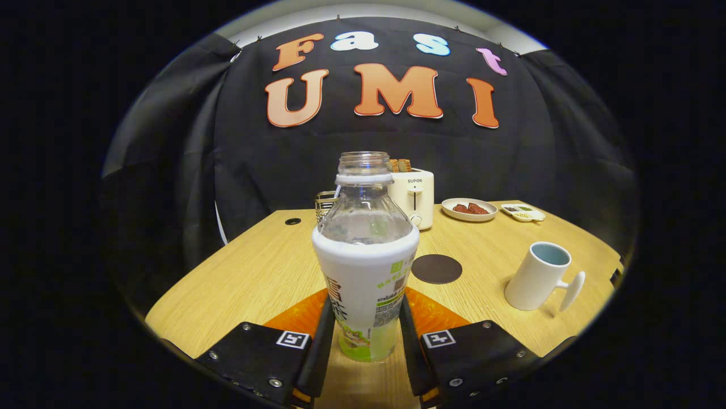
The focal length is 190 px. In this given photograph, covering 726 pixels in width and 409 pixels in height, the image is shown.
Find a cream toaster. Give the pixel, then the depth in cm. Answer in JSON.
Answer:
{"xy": [414, 196], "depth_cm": 38.6}

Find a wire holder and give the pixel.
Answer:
(325, 204)

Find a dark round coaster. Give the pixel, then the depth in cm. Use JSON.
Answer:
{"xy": [436, 268], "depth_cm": 26.4}

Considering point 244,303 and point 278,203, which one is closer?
point 244,303

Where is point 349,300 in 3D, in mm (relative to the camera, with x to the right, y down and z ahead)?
(-10, 57, 93)

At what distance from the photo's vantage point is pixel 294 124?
0.552 metres

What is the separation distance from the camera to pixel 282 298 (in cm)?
21.5

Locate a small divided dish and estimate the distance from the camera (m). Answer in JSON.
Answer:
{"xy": [523, 212], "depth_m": 0.416}

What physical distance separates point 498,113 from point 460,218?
61.9 centimetres

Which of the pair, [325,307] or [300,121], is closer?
[325,307]

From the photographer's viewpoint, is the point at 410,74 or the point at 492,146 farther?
the point at 492,146

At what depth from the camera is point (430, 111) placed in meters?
0.534

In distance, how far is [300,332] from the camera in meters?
0.077

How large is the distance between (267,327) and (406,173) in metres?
0.390

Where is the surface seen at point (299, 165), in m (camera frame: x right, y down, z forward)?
(-0.242, -0.187, 0.604)

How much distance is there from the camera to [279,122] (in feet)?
1.796

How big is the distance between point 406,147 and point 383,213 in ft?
1.840

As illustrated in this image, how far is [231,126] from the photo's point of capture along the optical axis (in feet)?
1.780

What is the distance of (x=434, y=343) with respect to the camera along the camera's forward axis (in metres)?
0.061

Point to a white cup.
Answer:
(539,275)

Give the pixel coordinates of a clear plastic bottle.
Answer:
(366, 267)

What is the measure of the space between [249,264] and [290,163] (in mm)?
447

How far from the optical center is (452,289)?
0.218m
